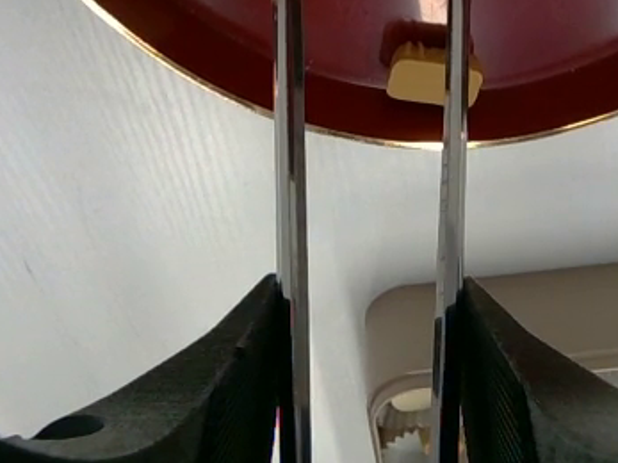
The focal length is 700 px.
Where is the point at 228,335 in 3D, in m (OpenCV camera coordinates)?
(-0.012, 0.016, 0.108)

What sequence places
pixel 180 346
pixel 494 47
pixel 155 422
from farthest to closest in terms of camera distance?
1. pixel 180 346
2. pixel 494 47
3. pixel 155 422

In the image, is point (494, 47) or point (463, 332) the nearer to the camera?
point (463, 332)

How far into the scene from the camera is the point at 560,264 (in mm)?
310

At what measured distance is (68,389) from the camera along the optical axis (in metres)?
0.372

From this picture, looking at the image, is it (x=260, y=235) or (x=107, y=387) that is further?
(x=107, y=387)

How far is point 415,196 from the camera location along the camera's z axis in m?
0.291

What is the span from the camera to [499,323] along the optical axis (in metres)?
0.110

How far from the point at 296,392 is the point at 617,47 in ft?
0.598

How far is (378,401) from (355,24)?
148 millimetres

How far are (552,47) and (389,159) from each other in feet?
0.253

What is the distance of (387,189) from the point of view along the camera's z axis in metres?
0.290

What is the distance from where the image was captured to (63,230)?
31.0 centimetres

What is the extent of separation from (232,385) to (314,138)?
19.7cm

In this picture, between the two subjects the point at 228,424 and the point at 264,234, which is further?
the point at 264,234

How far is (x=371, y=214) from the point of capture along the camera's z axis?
0.298m

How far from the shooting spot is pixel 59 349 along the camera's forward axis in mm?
355

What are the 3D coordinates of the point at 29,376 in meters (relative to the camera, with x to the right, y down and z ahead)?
(-0.138, 0.072, 0.367)

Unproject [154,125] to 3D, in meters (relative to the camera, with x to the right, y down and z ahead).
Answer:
(-0.059, -0.041, 0.277)

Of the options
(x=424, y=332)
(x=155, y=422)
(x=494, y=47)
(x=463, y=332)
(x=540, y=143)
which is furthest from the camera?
(x=424, y=332)

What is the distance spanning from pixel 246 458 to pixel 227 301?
9.60 inches

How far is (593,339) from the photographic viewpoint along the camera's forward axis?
0.904ft

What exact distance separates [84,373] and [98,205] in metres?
0.105
